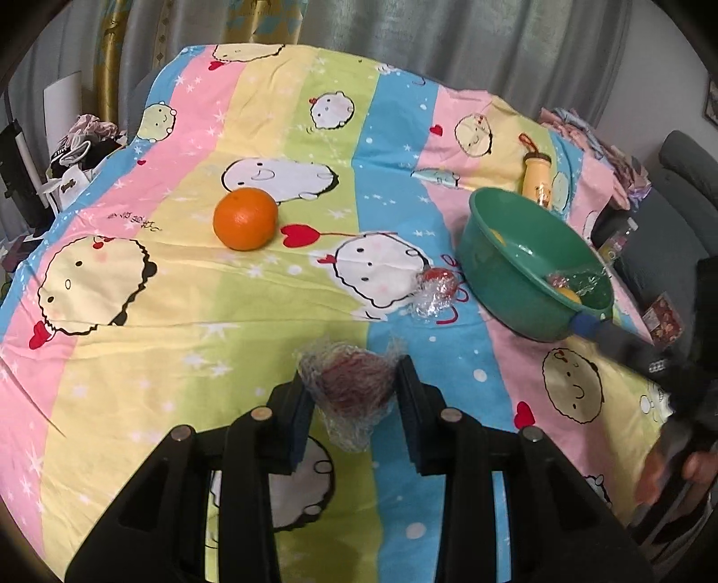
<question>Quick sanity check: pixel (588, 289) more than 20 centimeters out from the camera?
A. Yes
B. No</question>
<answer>A</answer>
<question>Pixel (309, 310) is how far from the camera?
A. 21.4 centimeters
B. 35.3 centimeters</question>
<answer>A</answer>
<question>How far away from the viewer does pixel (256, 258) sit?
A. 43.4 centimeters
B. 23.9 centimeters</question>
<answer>B</answer>
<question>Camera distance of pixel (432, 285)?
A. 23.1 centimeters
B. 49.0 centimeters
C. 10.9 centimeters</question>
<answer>A</answer>
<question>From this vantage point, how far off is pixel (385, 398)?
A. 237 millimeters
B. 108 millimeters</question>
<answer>B</answer>
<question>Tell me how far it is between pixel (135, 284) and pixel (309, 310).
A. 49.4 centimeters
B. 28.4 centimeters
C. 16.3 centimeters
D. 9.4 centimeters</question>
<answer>C</answer>
